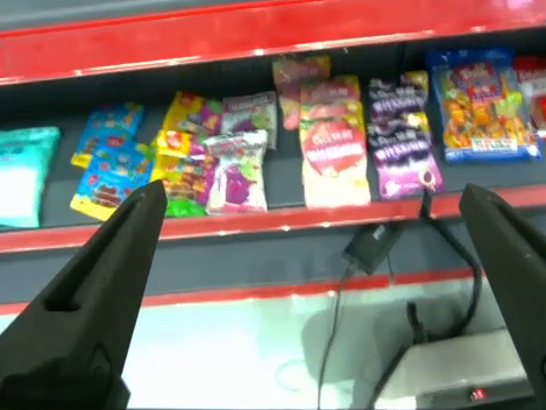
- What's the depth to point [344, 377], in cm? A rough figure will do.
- Estimated at 100 cm.
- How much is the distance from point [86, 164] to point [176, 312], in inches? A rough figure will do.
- Straight line: 21 in.
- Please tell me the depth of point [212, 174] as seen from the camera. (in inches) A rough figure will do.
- 28 in, roughly.
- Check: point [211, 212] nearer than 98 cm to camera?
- yes
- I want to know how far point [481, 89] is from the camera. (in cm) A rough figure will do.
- It's roughly 68 cm from the lens.
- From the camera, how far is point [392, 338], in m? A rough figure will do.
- The camera is 1.01 m from point [392, 338].
